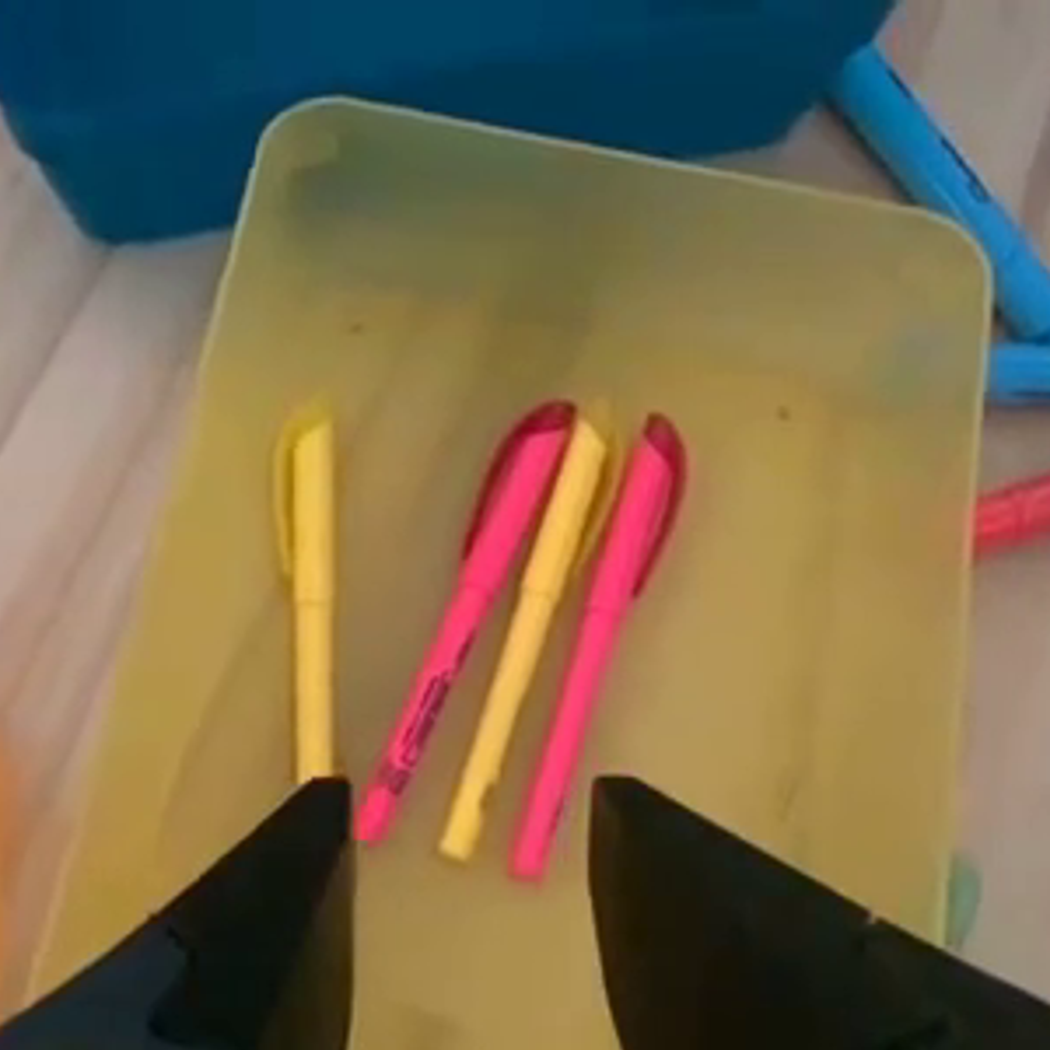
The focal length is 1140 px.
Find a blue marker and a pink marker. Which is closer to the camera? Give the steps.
Blue marker: at (876, 103), depth ~ 35.8 cm
Pink marker: at (652, 491), depth ~ 32.0 cm
Comparison: 32.0 < 35.8
Closer: pink marker
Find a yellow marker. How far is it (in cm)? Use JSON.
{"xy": [565, 523], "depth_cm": 31.8}
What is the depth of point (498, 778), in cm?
30.6
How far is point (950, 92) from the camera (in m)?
0.373
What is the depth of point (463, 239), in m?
0.327
